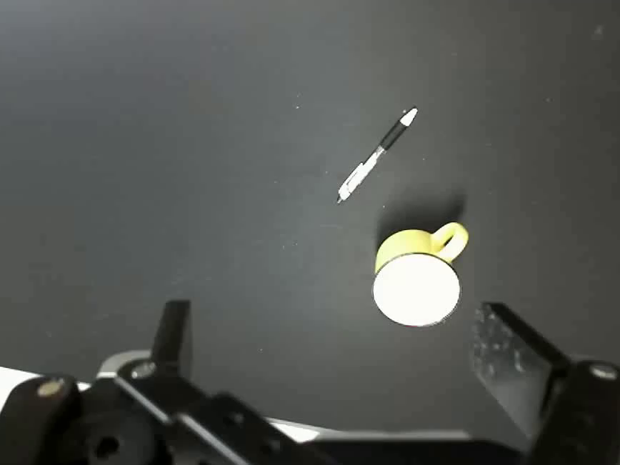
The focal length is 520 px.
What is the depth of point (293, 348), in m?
0.767
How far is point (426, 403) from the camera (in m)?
0.755
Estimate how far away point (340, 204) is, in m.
0.658
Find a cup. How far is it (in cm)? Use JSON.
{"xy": [416, 281], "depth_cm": 57.9}
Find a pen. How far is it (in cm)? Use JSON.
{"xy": [401, 126], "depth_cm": 60.1}
